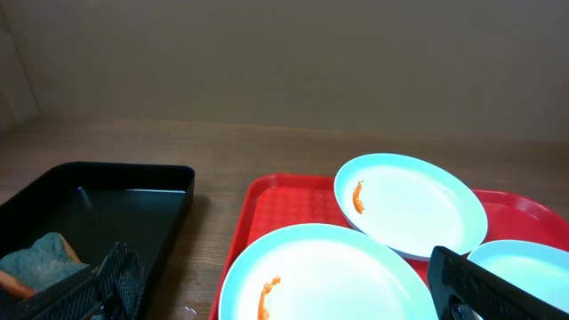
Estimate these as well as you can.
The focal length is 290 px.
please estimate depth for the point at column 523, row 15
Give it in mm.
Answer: That's 492 mm.
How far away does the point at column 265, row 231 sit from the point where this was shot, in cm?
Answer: Depth: 34.1 cm.
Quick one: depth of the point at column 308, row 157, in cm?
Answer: Estimated at 50.2 cm.
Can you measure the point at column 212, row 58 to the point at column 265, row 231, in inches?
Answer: They're about 14.5 in apart.
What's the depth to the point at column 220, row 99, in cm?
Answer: Depth: 59.2 cm.
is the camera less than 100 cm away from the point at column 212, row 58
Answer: yes
